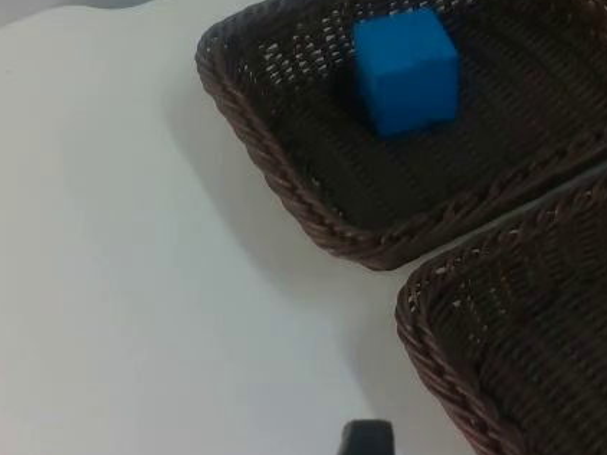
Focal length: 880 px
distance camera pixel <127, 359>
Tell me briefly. Roughly 486 mm.
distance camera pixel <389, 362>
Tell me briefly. Roughly 475 mm.
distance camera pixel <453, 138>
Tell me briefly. Roughly 537 mm.
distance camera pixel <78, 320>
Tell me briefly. Roughly 501 mm.
